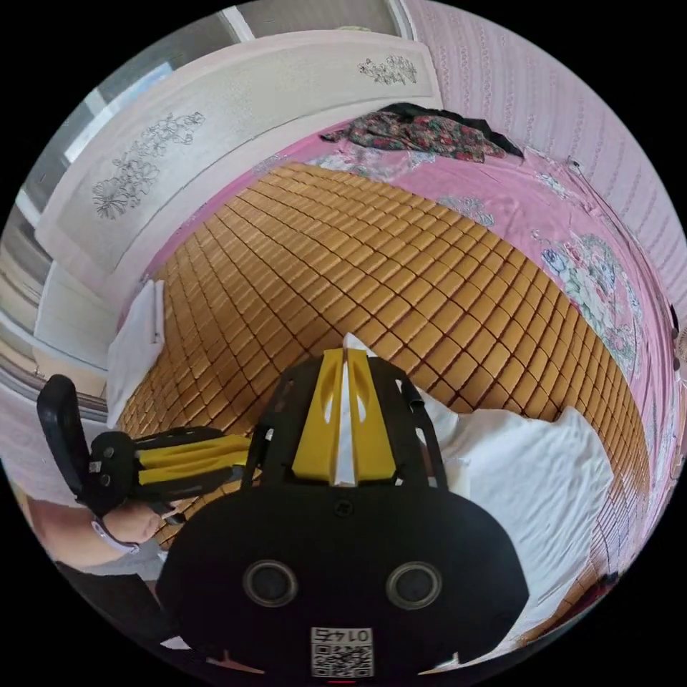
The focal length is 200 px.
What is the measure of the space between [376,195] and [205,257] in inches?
15.84

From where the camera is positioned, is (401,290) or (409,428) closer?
(409,428)

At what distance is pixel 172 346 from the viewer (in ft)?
1.030

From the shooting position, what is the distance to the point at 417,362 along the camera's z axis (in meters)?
0.216

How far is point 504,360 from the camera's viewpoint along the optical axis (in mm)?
194

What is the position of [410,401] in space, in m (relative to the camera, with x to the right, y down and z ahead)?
(0.027, 0.021, 0.081)

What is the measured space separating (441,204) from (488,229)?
3.82 inches

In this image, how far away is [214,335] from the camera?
29.2 cm

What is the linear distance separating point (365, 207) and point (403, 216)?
0.076 metres

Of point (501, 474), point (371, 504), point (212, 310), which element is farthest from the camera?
point (212, 310)

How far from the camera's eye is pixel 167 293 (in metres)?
0.378

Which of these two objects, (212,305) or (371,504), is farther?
(212,305)

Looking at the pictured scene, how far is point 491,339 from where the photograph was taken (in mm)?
205

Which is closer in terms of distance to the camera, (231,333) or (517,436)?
(517,436)

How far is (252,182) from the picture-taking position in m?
0.458

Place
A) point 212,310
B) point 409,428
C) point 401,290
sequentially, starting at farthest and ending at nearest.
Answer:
point 212,310, point 401,290, point 409,428

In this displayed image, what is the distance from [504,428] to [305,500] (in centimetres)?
21.7

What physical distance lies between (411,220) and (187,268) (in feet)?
1.688

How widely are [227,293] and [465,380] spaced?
0.388 meters

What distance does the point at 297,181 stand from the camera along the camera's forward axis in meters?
0.398

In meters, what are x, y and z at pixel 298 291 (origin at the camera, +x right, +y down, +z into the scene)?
(-0.068, -0.087, 0.279)

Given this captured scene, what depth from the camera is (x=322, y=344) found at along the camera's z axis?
0.804ft

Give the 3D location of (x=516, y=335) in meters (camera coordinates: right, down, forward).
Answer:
(0.216, -0.020, 0.198)
